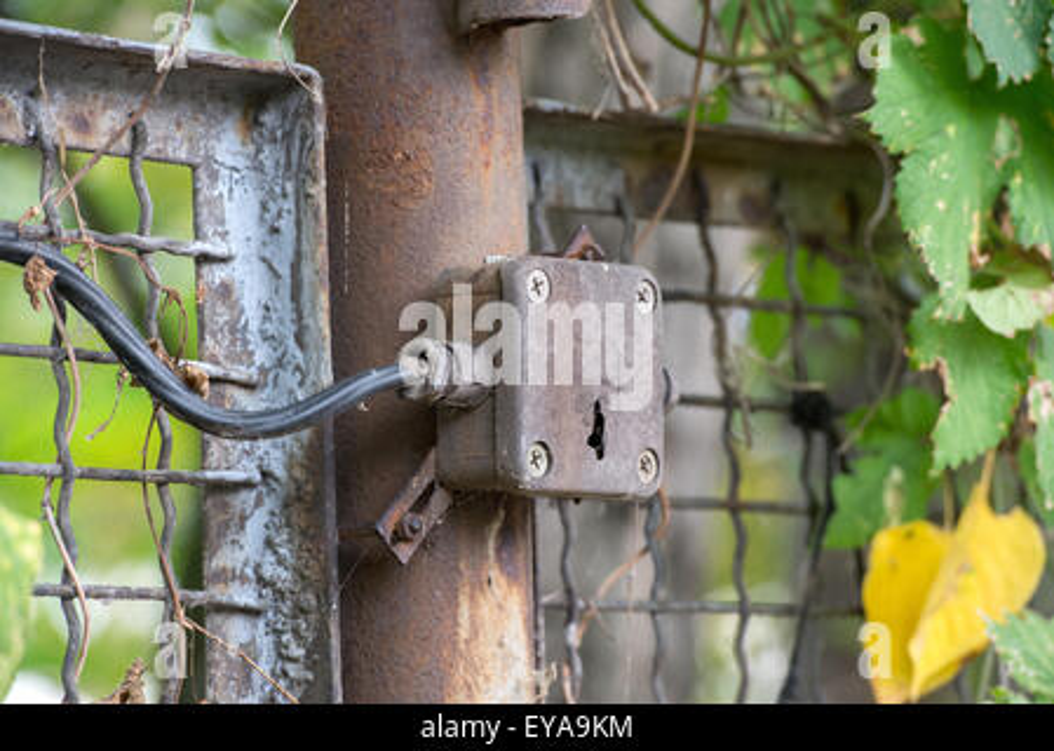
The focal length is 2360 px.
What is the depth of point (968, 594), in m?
0.939
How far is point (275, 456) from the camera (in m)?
0.736
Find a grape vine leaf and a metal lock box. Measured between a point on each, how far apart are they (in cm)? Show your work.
Grape vine leaf: at (940, 151), depth ≈ 87.1 cm
Metal lock box: at (559, 381), depth ≈ 72.0 cm
Gap in the image plane ≈ 16.5 cm
Depth gap = 87.1 - 72.0 = 15.1 cm
Straight-line distance = √(gap in the image plane² + depth gap²) = √(16.5² + 15.1²) = 22.4 cm
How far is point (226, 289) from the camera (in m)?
0.741
